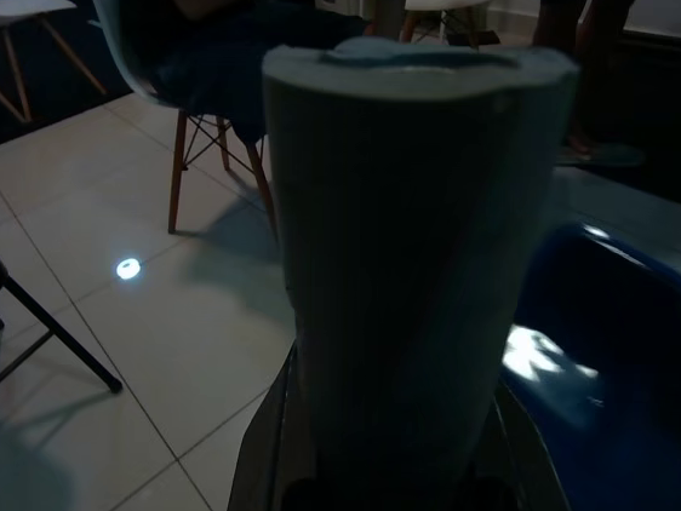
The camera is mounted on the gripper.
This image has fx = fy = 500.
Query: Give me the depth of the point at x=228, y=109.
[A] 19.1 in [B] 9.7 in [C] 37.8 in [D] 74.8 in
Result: C
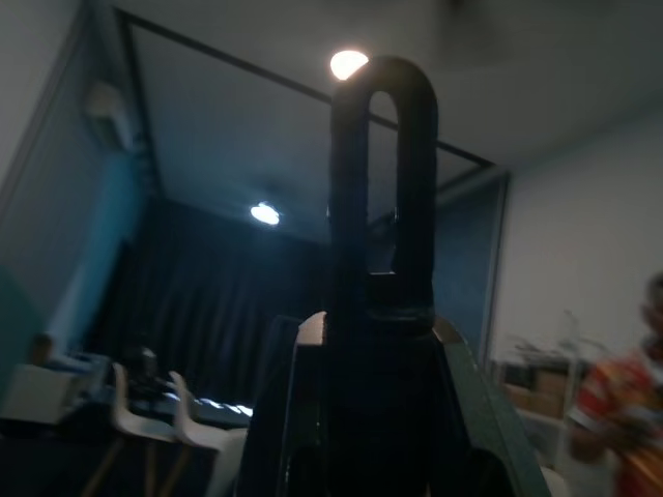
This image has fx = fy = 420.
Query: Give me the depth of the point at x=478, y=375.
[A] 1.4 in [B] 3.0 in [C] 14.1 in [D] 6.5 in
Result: B
